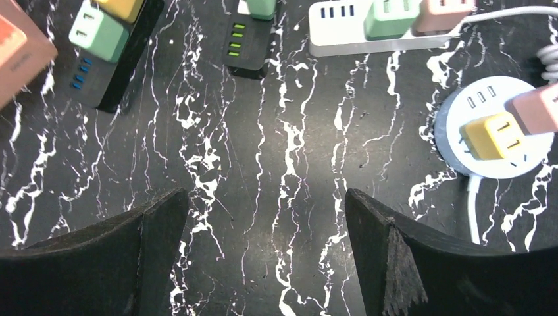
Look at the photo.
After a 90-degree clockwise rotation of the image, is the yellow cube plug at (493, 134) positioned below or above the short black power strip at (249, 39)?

below

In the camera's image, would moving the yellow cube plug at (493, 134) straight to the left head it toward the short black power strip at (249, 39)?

yes

